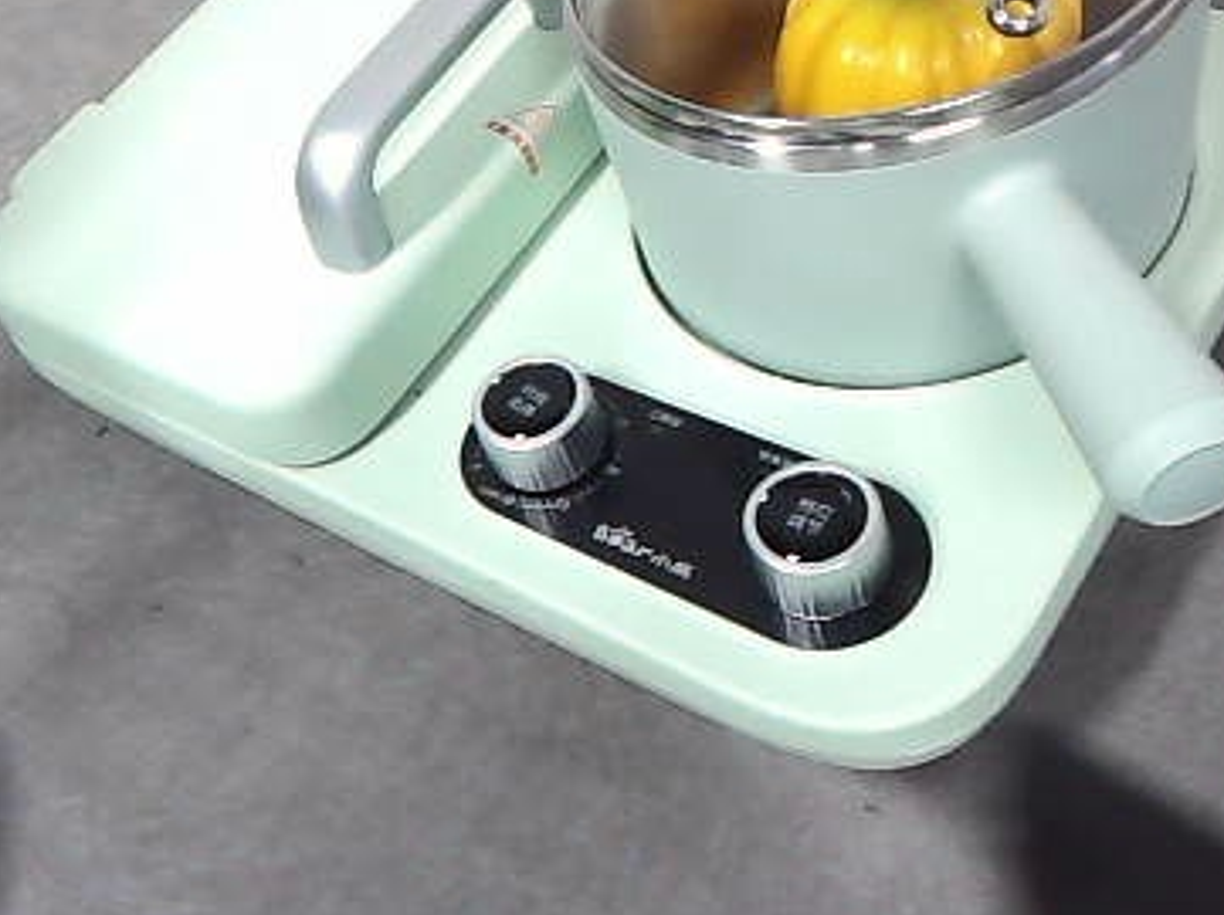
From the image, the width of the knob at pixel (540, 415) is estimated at 1.3 in.
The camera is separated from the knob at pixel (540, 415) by 15.9 in.
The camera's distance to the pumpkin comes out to 15.7 in.
